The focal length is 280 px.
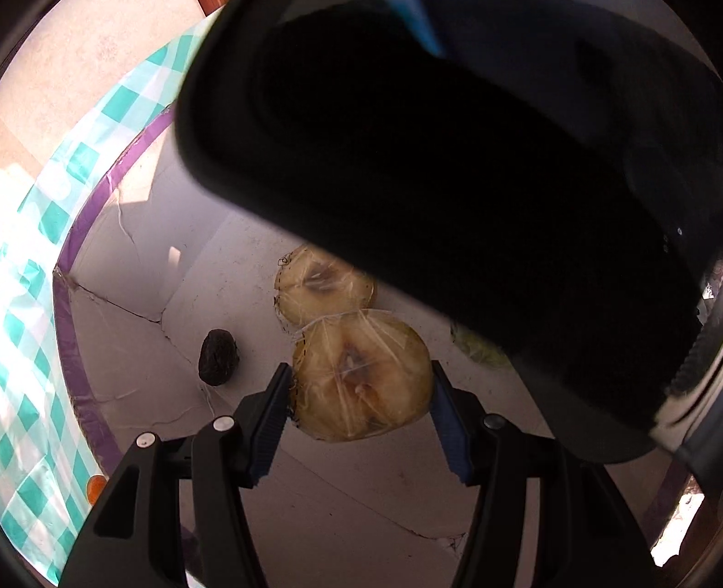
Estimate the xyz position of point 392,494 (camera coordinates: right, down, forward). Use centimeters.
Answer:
(1.8, 11.8, 13.6)

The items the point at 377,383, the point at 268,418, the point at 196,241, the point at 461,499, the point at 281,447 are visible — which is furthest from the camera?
the point at 196,241

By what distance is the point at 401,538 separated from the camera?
122 millimetres

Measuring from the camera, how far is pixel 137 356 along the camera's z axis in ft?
0.45

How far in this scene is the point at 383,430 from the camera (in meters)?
0.10

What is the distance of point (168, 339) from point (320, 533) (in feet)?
0.62

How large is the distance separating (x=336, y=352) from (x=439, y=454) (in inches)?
3.64

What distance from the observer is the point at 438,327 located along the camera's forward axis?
0.17 meters

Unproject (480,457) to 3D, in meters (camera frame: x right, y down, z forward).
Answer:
(0.033, 0.044, 0.063)

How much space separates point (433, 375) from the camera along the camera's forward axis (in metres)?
0.11

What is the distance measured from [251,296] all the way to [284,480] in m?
0.13

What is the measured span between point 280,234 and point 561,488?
225 mm

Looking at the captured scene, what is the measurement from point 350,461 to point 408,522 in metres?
0.06

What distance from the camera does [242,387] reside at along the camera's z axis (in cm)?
17.3

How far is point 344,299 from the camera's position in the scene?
5.84 inches

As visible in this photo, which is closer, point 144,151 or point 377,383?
point 377,383

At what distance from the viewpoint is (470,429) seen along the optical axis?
72mm

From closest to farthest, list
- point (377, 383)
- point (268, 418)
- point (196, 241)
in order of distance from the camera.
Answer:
point (268, 418) < point (377, 383) < point (196, 241)

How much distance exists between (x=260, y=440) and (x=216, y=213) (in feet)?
0.69

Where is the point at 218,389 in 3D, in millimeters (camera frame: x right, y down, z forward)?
(-102, 68, 175)

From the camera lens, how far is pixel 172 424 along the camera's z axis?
11.1 cm

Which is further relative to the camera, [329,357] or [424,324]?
[424,324]

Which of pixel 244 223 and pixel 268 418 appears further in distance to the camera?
pixel 244 223
